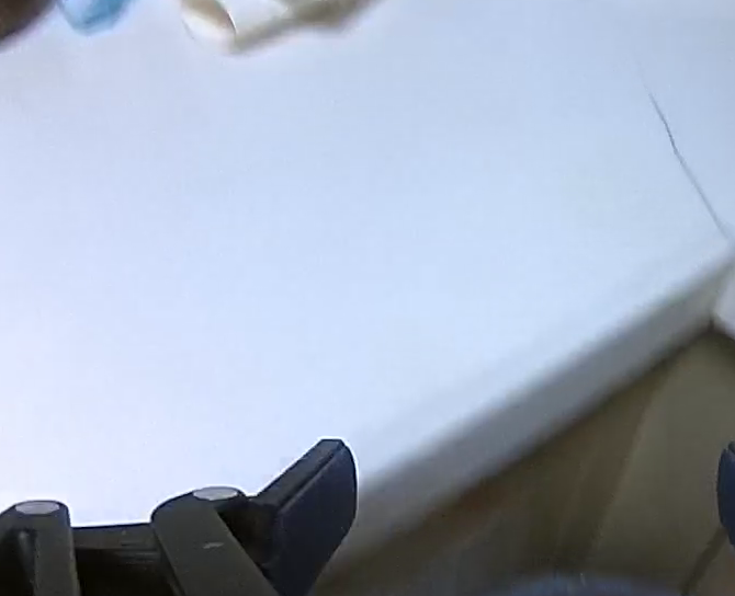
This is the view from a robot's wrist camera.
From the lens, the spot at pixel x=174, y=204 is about 0.30 m away.
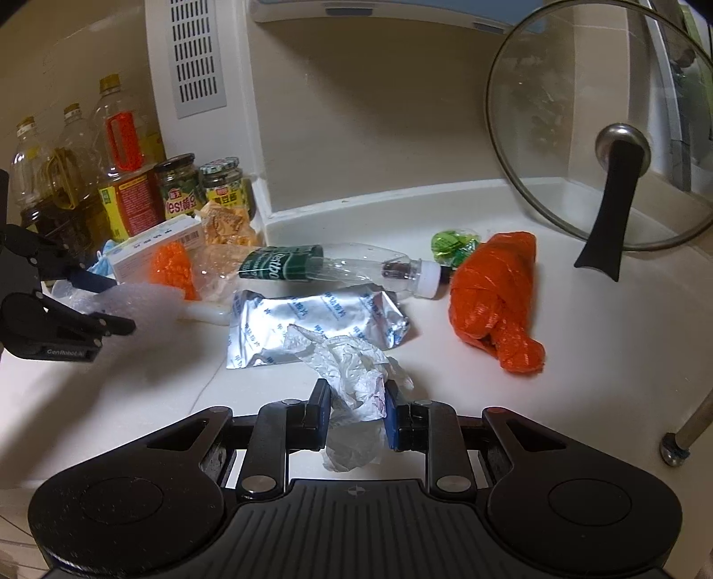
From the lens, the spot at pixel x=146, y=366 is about 0.24 m away.
